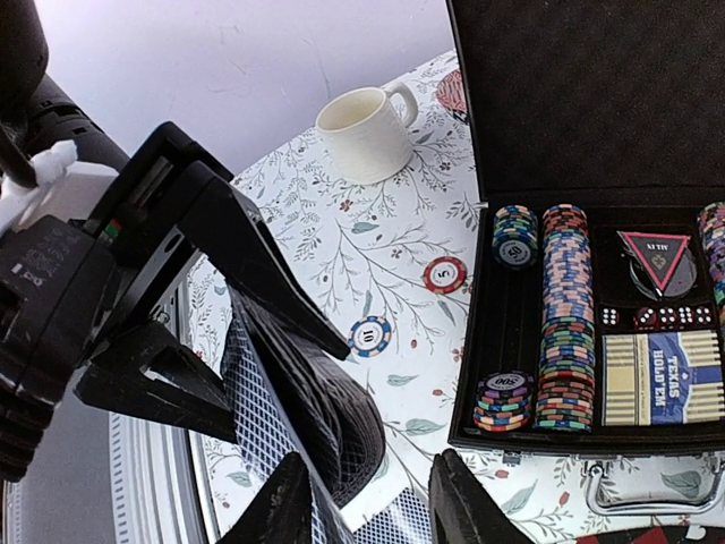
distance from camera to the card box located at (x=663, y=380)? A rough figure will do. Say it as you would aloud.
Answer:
twenty centimetres
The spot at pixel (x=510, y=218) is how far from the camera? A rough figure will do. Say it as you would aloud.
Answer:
thirty centimetres
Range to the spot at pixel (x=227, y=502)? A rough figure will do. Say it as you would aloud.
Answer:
thirty centimetres
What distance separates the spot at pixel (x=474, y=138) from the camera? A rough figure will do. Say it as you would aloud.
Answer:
thirty-one centimetres
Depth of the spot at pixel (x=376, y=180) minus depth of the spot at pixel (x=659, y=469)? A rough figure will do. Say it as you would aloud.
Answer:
twenty-seven centimetres
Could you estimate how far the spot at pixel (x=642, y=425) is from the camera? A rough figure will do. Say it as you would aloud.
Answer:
nineteen centimetres
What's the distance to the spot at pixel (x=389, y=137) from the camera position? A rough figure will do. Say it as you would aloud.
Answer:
forty-two centimetres
